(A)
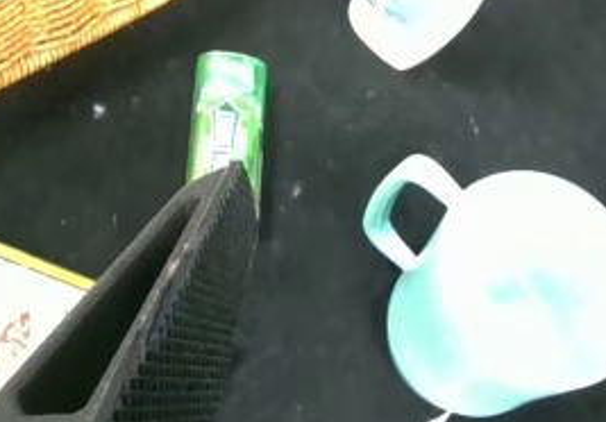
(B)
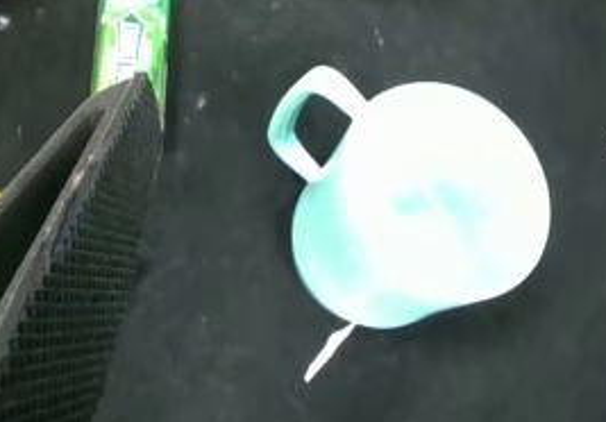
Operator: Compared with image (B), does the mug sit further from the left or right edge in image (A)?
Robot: left
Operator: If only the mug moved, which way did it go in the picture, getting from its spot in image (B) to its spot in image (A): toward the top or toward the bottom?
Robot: toward the bottom
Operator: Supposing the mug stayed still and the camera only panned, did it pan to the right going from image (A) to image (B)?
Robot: yes
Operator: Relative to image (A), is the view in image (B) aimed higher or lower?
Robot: lower
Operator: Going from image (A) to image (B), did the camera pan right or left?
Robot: right
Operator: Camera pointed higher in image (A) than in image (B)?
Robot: yes
